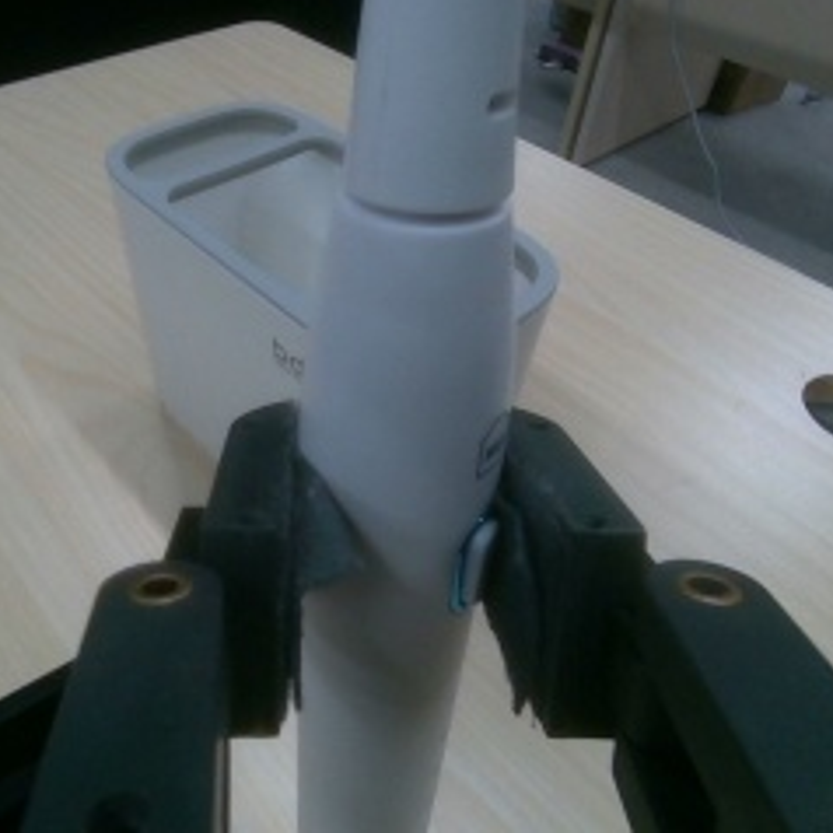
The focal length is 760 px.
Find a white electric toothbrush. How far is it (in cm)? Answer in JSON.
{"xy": [407, 390], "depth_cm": 8.1}
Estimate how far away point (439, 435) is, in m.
0.083
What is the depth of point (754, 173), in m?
1.778
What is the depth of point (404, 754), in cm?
12.4
